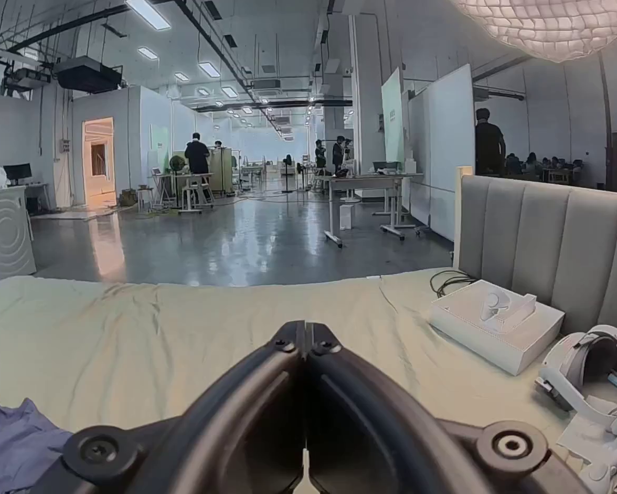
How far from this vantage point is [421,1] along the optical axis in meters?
5.034

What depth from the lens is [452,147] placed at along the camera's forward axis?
8.855 ft

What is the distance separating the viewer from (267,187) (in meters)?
6.687

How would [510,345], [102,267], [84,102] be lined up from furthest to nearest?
[84,102]
[102,267]
[510,345]

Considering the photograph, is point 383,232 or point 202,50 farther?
point 202,50

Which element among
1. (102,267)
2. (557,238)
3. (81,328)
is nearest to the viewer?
(557,238)

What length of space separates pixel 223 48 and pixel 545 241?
8123 millimetres

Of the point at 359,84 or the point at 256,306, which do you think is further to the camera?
the point at 359,84

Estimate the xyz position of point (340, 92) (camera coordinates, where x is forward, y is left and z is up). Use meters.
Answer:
(6.725, -0.827, 3.808)

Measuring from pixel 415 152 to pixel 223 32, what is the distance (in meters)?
5.833

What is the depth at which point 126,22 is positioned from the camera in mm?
4575

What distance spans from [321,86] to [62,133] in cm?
679.8

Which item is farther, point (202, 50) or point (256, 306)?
point (202, 50)

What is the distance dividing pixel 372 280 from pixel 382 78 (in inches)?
223.98

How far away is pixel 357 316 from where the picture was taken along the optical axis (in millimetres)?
809

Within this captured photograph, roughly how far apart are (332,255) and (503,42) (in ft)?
7.805

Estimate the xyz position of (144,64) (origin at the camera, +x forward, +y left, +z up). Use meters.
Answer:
(5.893, 4.273, 4.531)

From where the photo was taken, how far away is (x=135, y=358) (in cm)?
58.7

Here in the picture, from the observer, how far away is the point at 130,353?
1.976ft

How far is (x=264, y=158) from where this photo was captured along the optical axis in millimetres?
6752

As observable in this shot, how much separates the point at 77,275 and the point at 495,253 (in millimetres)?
3142

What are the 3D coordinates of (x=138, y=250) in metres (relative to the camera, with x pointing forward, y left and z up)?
(3.201, 2.018, -0.094)

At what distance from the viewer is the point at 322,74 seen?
21.689ft
